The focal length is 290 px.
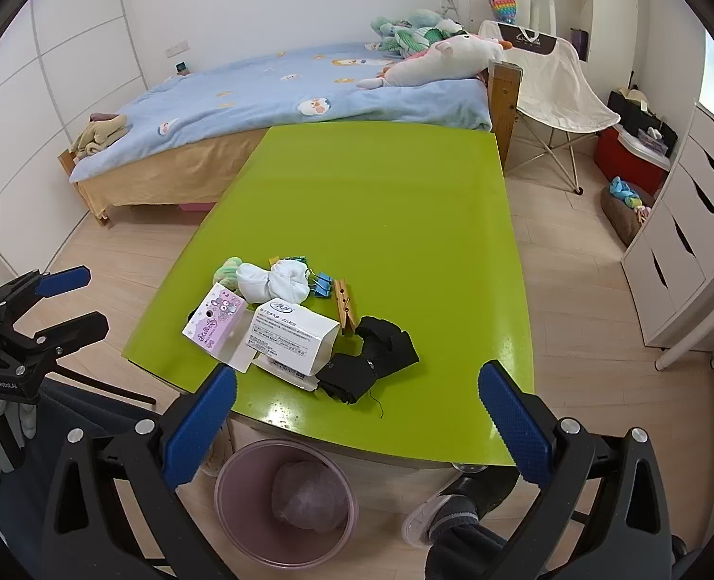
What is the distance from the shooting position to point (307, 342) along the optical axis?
217 millimetres

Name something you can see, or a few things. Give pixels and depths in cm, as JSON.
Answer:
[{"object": "pink printed box", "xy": [217, 317], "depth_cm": 25.6}, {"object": "white carton", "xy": [292, 339], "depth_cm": 22.0}, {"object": "pink bin", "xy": [285, 502], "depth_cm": 45.1}, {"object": "green table", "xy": [394, 204], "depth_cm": 37.6}, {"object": "folding chair", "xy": [554, 101], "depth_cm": 89.1}, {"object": "wooden clothespin", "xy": [345, 306], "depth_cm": 27.3}]

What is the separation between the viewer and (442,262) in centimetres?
31.3

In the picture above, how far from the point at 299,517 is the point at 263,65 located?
186.7 centimetres

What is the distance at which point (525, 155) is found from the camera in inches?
44.90

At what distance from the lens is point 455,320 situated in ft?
0.88

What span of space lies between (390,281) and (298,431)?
174 mm

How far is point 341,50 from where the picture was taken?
117.3 cm

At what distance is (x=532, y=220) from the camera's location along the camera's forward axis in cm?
88.0

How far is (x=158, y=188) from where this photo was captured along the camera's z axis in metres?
0.86

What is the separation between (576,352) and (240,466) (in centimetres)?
80.5

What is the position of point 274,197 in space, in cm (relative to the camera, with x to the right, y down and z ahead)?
(-12.5, -14.0, 41.2)

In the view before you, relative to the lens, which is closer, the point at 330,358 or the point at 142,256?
the point at 330,358

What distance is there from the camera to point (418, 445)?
0.667 ft

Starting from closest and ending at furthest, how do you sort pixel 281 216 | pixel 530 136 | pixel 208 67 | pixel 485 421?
pixel 485 421
pixel 281 216
pixel 530 136
pixel 208 67

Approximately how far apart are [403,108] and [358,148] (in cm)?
17.6

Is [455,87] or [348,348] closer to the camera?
[348,348]

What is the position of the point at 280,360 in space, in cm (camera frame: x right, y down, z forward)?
(-6.0, 5.6, 21.9)
